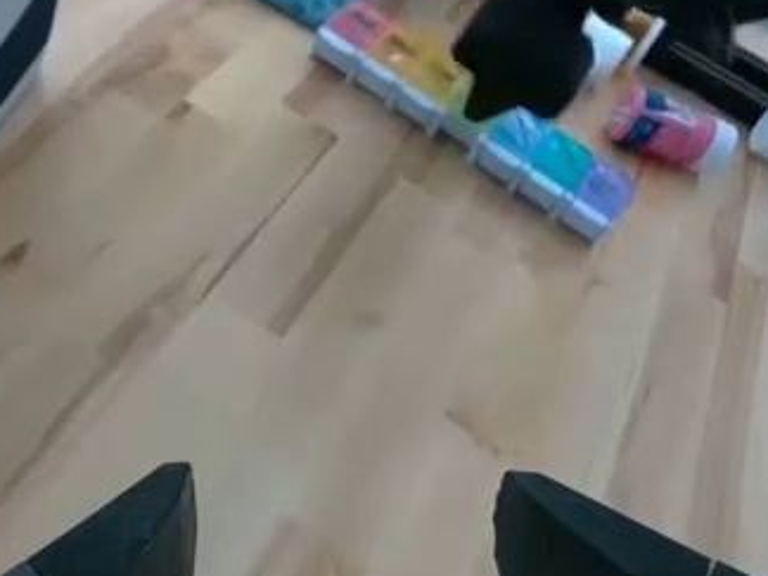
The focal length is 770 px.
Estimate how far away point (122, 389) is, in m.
0.337
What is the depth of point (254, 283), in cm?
38.9
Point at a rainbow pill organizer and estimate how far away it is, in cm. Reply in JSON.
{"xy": [399, 62], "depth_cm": 49.4}
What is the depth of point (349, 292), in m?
0.404
